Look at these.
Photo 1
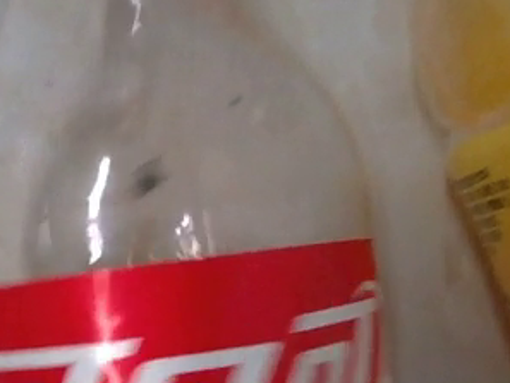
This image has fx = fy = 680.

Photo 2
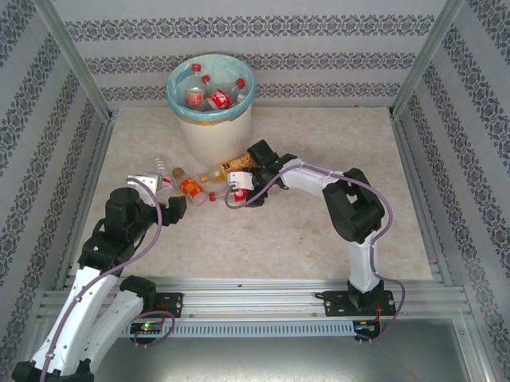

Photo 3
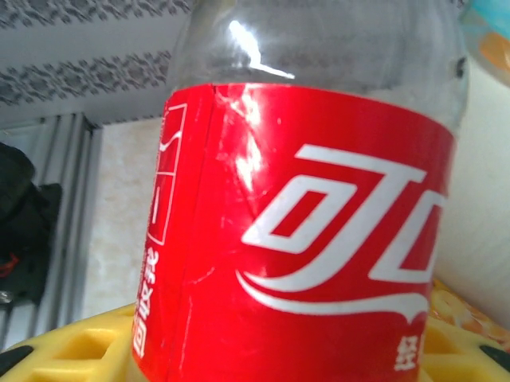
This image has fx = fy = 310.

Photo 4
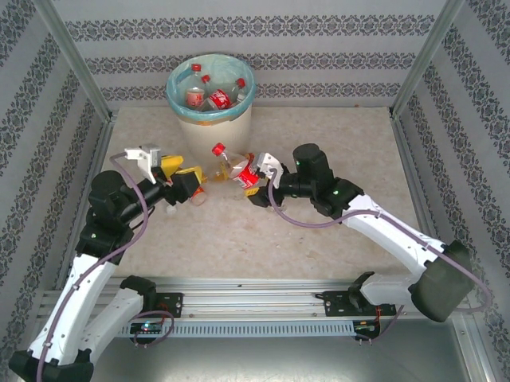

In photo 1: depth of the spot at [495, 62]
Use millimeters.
129
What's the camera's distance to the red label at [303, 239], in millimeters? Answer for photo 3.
45
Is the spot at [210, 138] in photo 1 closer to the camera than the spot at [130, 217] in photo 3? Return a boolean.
true
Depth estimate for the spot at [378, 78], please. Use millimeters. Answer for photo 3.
50
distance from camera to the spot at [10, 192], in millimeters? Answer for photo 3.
337
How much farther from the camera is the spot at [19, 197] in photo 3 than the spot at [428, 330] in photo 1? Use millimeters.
207
